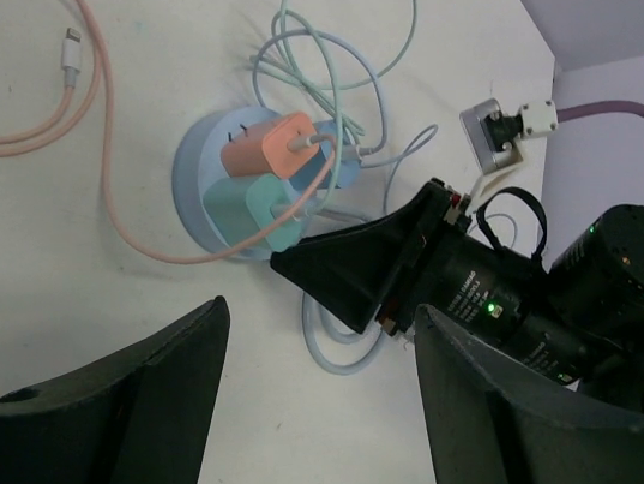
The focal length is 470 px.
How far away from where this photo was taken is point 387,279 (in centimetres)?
28.2

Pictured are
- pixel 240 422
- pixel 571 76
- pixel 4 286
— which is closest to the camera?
pixel 4 286

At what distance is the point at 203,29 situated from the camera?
30.8cm

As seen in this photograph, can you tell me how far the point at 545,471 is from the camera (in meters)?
0.055

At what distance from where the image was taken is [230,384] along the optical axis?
333mm

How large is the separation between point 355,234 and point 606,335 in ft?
0.500

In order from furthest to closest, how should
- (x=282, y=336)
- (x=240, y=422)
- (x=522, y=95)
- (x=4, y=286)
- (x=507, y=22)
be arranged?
(x=522, y=95)
(x=507, y=22)
(x=282, y=336)
(x=240, y=422)
(x=4, y=286)

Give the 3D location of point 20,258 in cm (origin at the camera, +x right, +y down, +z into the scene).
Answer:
(-15.0, 0.8, 23.7)

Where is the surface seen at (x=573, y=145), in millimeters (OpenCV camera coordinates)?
(463, -177, 847)

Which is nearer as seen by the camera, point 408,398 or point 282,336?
point 282,336

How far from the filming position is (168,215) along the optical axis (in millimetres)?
295

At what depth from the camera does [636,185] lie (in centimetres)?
76.8

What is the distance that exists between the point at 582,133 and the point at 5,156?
0.890 m

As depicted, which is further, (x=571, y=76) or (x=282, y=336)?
(x=571, y=76)

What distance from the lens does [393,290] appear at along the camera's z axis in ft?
0.941

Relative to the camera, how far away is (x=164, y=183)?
29.2 centimetres

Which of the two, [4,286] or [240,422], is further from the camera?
[240,422]

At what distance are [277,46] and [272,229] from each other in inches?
6.42

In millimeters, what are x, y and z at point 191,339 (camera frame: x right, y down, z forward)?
(-32, 24, 114)

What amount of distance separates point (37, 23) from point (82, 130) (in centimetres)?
5.3

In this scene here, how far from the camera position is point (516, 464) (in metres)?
0.064

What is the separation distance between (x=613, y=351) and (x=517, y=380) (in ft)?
0.726

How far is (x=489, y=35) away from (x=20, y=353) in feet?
2.072
